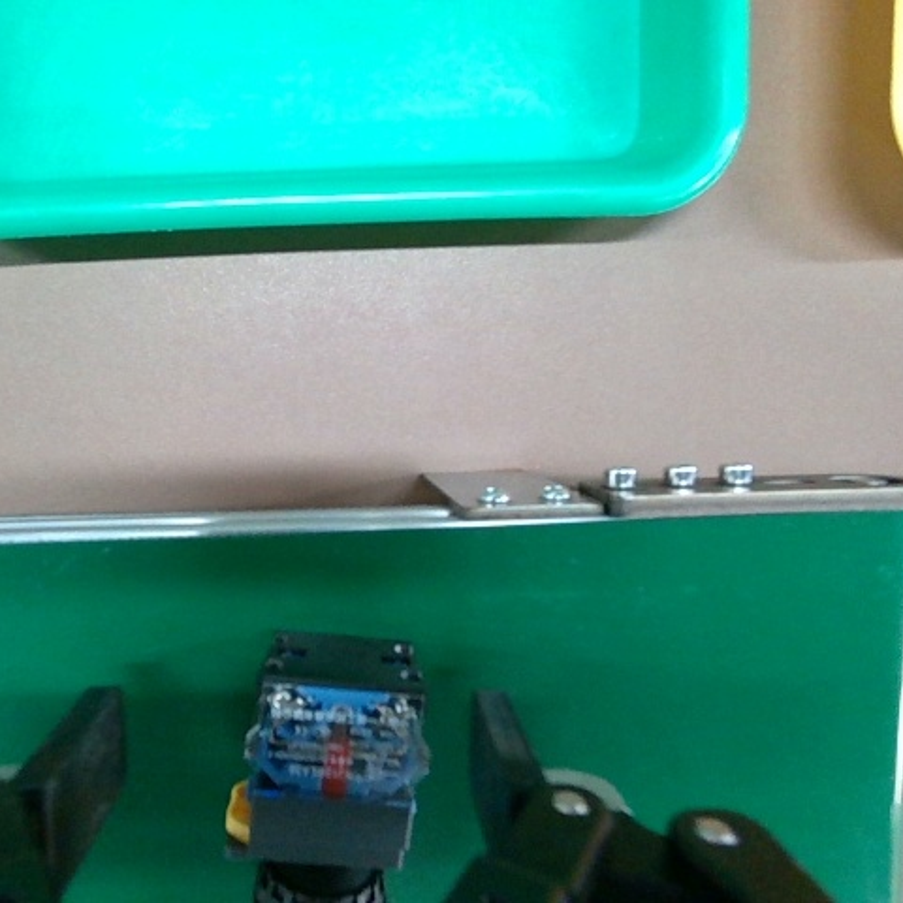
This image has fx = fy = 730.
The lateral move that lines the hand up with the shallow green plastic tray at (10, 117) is 0.093 m to the left.
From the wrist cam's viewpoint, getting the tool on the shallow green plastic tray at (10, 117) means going up.
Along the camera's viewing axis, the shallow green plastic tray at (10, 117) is 0.222 m out.
